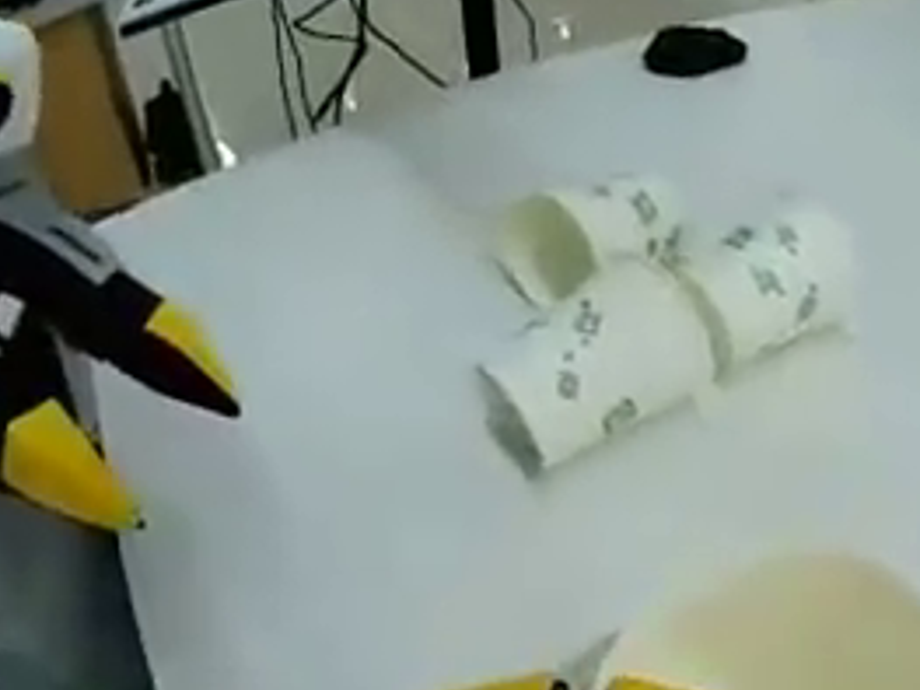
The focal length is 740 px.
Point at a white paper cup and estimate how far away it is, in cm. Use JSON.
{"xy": [771, 281], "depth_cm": 33.4}
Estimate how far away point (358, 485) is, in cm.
31.5
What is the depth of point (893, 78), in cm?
64.0
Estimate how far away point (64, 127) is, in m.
1.456
